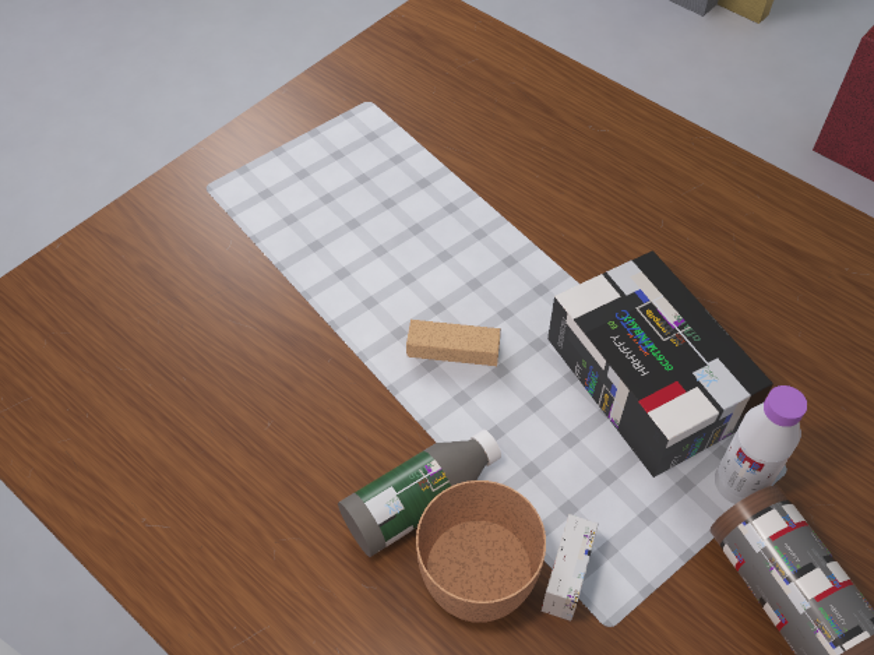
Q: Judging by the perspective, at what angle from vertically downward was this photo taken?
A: approx. 36°
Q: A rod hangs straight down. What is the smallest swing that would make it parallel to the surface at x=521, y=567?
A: approx. 89°
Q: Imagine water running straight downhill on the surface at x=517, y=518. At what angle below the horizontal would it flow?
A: approx. 84°
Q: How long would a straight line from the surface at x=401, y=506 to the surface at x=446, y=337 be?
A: approx. 0.20 m
